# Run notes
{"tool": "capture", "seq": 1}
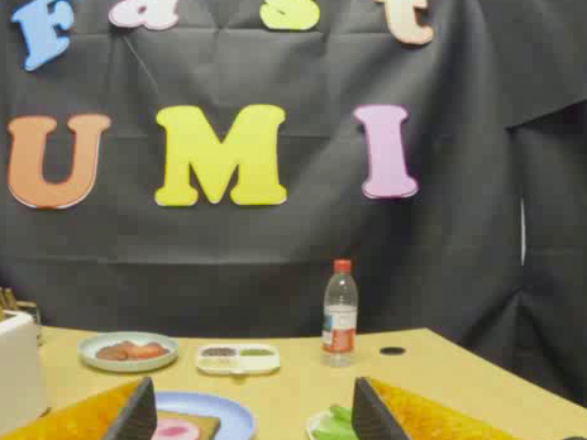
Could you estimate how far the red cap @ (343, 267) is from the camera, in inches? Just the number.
28
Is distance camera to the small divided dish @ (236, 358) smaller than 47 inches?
yes
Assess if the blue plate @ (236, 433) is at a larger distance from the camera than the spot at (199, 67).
no
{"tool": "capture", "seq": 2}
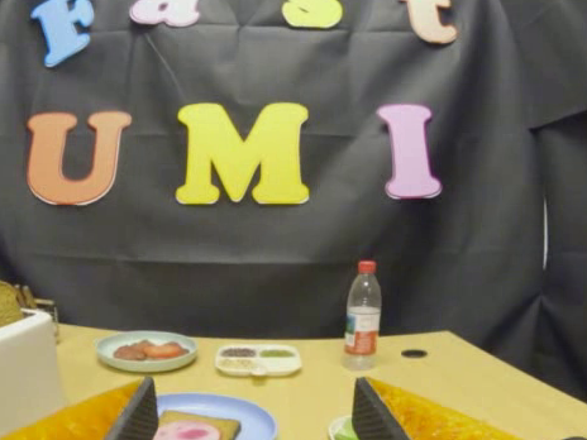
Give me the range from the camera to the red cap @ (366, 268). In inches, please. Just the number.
28
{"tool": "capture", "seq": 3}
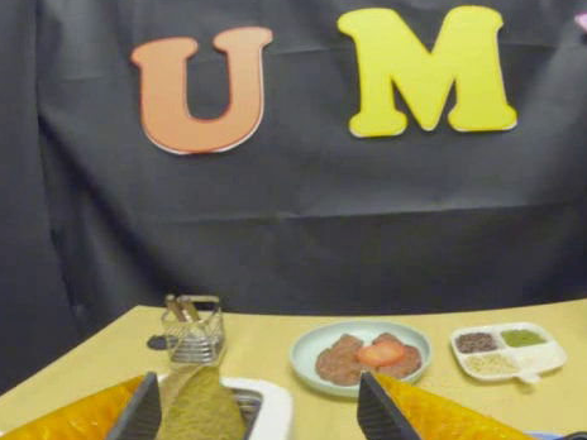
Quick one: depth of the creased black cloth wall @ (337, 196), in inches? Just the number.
32
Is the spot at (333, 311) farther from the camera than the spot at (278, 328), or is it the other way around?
spot at (333, 311)
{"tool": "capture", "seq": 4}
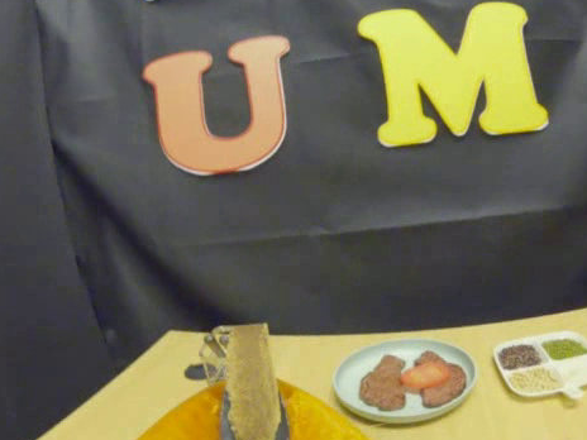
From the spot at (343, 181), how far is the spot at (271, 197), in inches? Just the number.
6
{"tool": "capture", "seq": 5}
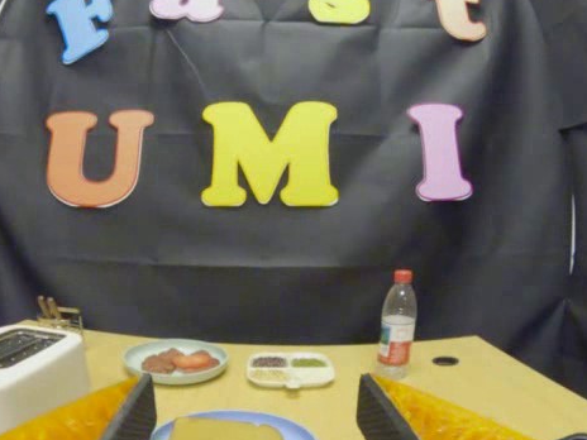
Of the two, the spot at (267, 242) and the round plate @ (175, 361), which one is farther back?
spot at (267, 242)
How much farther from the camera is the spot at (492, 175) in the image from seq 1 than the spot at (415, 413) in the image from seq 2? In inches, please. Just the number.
37
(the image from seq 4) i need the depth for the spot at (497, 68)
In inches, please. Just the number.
26
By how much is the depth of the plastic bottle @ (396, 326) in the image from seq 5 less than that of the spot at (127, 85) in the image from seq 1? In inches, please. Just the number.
14
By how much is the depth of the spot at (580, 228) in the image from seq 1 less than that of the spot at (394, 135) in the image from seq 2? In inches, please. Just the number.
9
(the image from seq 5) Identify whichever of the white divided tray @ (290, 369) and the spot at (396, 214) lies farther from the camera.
spot at (396, 214)
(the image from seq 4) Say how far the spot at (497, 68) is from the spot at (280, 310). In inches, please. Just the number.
28
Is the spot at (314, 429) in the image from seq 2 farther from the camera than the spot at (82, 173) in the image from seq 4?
no
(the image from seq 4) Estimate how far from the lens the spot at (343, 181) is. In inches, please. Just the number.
30
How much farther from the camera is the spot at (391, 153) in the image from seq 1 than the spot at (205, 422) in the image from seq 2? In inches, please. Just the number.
26
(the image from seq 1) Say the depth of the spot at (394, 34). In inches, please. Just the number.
43
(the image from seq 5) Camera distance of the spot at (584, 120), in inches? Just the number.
34
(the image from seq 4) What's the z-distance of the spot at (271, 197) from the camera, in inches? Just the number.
31
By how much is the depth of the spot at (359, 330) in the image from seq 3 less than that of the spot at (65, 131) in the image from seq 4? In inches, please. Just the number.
5
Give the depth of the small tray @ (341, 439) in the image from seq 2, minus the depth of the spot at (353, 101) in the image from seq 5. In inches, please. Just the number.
-24
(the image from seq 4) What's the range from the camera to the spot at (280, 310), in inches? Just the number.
33
